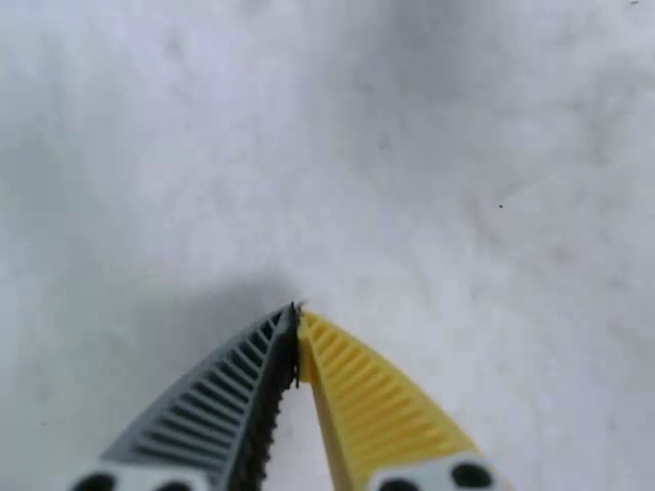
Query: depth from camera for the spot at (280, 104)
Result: 153 mm
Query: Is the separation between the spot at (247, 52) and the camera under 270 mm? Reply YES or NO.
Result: YES
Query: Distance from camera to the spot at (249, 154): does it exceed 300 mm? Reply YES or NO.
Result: NO
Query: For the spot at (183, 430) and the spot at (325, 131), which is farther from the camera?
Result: the spot at (325, 131)
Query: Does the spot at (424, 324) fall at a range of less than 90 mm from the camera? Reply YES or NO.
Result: NO
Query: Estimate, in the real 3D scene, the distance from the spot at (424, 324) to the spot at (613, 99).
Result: 93 mm
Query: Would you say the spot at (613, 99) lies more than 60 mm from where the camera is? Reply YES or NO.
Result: YES
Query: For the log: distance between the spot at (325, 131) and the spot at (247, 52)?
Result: 39 mm
